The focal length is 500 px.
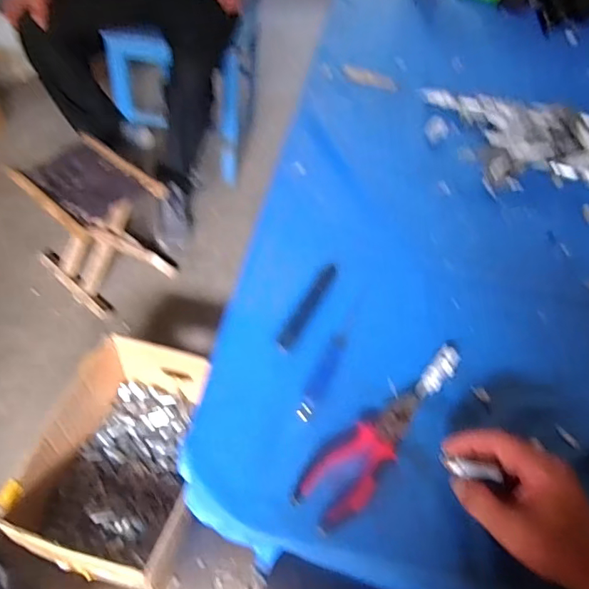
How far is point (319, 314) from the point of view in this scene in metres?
0.564

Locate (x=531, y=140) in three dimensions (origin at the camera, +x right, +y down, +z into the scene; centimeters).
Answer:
(33.5, -21.4, 78.6)

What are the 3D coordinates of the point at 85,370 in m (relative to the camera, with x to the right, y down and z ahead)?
(-0.442, 0.162, 1.016)

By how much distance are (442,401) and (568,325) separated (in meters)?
0.201

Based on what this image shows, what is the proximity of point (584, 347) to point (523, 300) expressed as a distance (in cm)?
8.4

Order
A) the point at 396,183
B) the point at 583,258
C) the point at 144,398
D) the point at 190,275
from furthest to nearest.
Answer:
the point at 190,275 → the point at 144,398 → the point at 396,183 → the point at 583,258

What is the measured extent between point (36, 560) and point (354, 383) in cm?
71.1

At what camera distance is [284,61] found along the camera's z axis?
7.220ft

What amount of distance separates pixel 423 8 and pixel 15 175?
98.6cm

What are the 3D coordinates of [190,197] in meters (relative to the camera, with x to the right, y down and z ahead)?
(-0.326, -0.289, 1.576)

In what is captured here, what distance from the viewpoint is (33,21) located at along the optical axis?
134.8cm

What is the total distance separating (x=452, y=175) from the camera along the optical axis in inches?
30.26

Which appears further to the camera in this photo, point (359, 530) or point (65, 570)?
point (65, 570)

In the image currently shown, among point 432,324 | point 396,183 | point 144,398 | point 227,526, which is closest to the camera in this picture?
point 227,526

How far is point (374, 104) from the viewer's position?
2.948 feet

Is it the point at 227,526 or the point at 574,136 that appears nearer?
the point at 227,526

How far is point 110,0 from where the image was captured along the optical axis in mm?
1443

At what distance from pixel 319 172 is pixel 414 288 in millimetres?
242

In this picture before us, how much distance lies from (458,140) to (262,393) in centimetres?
53.8

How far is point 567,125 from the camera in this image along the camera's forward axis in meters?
0.787

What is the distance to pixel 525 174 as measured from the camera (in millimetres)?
766

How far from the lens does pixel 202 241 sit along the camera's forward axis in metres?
1.542
